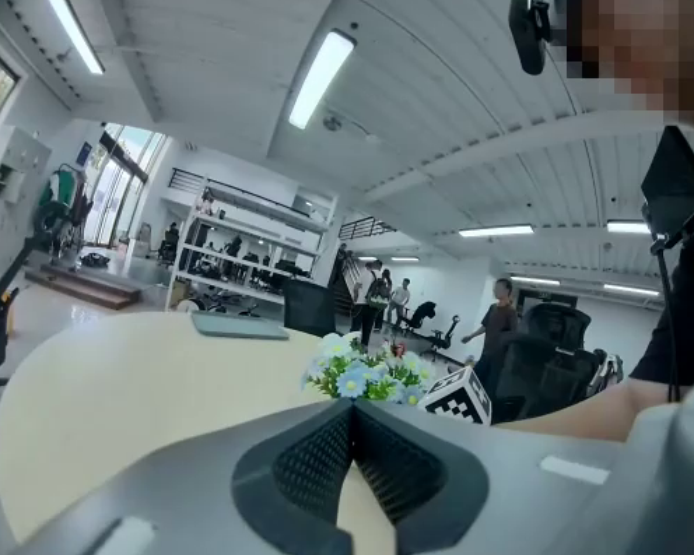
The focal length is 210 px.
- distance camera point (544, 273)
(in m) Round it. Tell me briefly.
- About 3.9m from the camera.
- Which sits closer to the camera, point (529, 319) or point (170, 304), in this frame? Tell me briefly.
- Closer: point (529, 319)
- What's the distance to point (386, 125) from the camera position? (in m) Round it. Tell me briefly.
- Close to 2.1m.
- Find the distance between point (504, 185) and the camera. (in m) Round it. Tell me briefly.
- The camera is 2.3m from point (504, 185).
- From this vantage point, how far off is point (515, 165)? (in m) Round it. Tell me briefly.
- Roughly 1.9m.
